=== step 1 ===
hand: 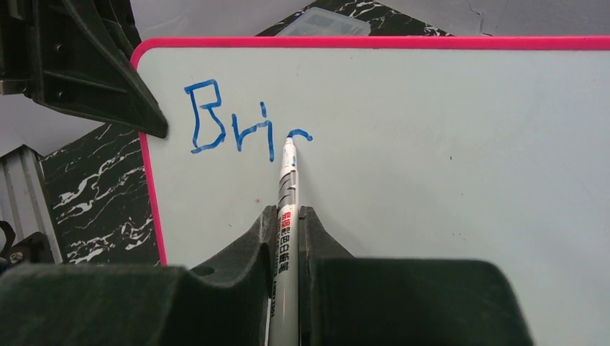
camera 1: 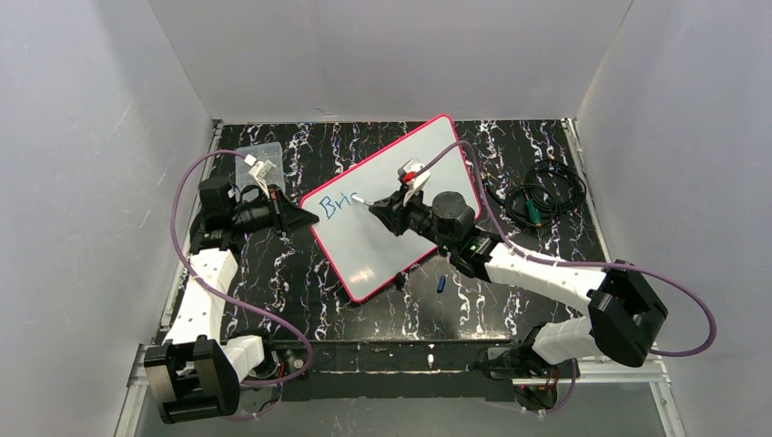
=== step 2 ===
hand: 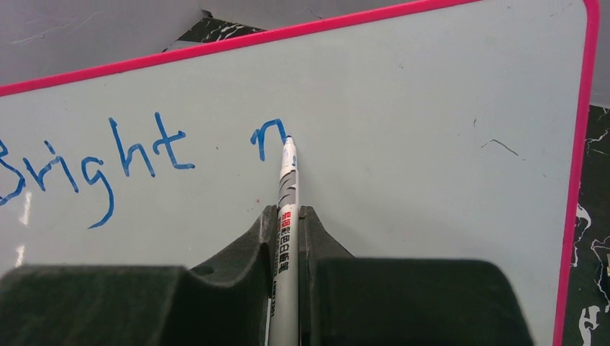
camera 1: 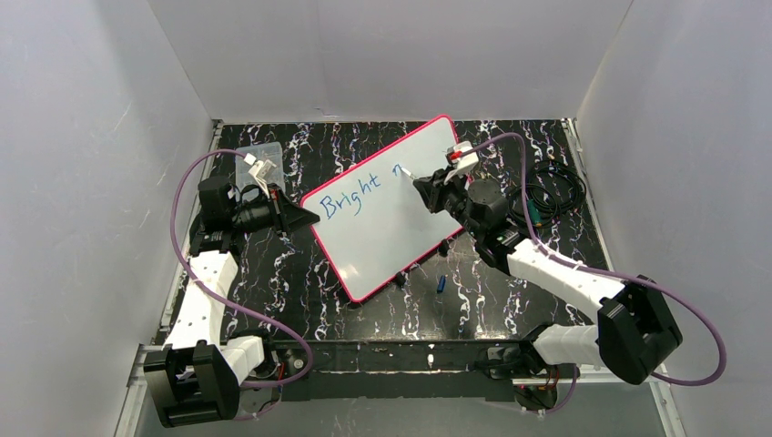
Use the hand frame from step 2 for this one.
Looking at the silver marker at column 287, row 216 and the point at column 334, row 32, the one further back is the point at column 334, row 32.
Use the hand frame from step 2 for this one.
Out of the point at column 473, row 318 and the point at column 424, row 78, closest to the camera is the point at column 473, row 318.
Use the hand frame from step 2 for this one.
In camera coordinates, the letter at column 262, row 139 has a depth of 18.6 cm.
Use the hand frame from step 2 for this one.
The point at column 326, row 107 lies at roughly 17.8 cm from the camera.
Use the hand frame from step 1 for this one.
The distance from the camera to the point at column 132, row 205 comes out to 44.9 cm.
